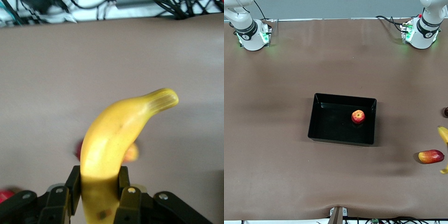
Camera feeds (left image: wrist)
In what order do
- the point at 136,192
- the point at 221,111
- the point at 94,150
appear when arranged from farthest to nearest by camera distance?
the point at 221,111
the point at 94,150
the point at 136,192

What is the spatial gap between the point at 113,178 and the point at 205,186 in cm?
33.3

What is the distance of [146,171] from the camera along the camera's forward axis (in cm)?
38.9

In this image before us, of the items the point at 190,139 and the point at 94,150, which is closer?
the point at 94,150

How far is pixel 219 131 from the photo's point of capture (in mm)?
386

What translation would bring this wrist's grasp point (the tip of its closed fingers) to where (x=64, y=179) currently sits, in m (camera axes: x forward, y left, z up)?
(0.229, 0.094, -0.085)

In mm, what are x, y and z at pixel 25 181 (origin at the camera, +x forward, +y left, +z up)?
(395, 191, -154)

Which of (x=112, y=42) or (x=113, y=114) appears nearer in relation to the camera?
(x=113, y=114)

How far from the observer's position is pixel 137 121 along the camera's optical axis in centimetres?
14.7

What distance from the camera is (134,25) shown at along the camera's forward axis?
15.68 inches

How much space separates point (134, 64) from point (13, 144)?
32.0 centimetres

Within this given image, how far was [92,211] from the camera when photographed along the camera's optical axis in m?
0.139

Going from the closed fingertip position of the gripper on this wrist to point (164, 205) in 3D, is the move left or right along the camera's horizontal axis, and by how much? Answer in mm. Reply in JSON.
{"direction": "right", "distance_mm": 41}

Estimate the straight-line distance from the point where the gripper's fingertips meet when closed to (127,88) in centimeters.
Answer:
26.2

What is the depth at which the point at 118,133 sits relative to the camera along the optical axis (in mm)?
141

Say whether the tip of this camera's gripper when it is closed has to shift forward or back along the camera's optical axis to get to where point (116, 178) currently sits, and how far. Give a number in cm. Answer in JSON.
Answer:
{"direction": "back", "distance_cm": 2.1}

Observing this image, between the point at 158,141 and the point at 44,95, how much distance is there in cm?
27.1

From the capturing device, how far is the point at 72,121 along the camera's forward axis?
39.6cm

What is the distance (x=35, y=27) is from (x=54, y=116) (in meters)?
0.206

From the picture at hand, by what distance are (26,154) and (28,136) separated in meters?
0.042

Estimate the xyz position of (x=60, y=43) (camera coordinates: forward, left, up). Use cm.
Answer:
(40.2, 11.6, 15.3)

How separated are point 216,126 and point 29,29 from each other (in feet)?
1.521

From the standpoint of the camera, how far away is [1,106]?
40.2 centimetres

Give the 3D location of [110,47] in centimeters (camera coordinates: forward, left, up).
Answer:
(39.8, 0.4, 14.2)

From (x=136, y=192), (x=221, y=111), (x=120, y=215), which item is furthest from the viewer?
(x=221, y=111)

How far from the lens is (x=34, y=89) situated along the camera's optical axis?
1.314ft

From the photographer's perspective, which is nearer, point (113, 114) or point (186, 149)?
point (113, 114)
